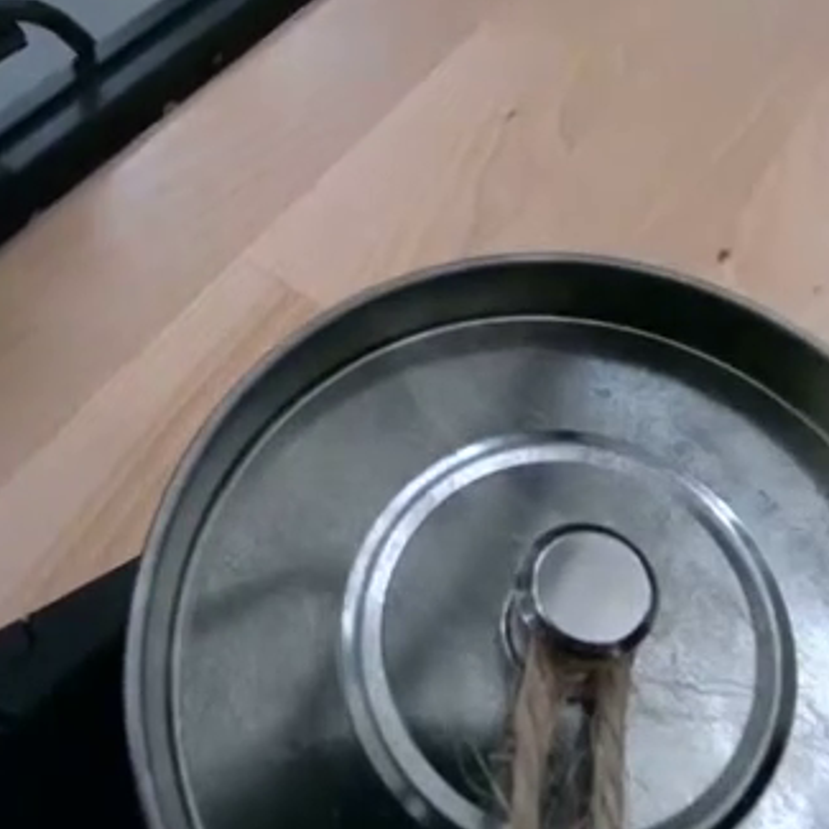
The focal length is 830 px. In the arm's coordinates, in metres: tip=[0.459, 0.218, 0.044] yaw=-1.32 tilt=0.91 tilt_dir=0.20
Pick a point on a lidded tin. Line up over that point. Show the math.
Lidded tin: at (582, 595)
Going straight down, the gripper lands at: (543, 556)
Offset right in the picture ≈ -0.002 m
Offset up in the picture ≈ -0.016 m
Picture right, in the arm's axes = (cos(yaw), sin(yaw)) = (cos(-1.32), sin(-1.32)) = (0.248, -0.969)
Picture up, in the arm's axes = (-sin(yaw), cos(yaw)) = (0.969, 0.248)
Move = offset right × picture right + offset up × picture up = -0.002 × (0.248, -0.969) + (-0.016) × (0.969, 0.248) = (-0.016, -0.002) m
Goal = tip + move = (0.459, 0.218) + (-0.016, -0.002) = (0.443, 0.216) m
Length of the move = √((-0.016)² + (-0.002)²) = 0.016 m
Lined up before the move (within 0.02 m)? 0.016 < 0.02, so yes
